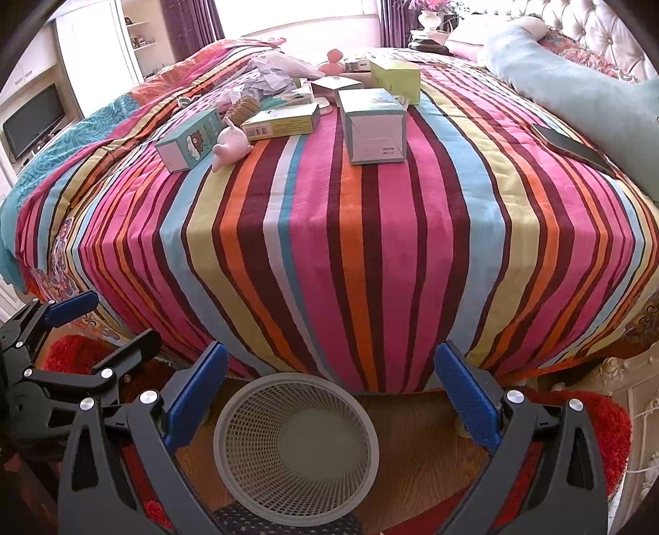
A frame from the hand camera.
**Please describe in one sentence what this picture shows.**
The picture shows a bed with a colourful striped cover on which several small boxes and pink figures rest, with a round white perforated basket on the floor in front of it and black and blue gripper jaws at the lower left and right.

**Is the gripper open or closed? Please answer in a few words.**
The gripper is open.

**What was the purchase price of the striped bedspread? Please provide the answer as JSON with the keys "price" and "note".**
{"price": null, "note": "The purchase price of the striped bedspread cannot be determined from the photo."}

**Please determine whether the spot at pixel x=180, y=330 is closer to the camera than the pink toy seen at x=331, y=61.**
Yes

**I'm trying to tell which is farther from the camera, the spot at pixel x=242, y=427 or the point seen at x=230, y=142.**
The spot at pixel x=242, y=427.

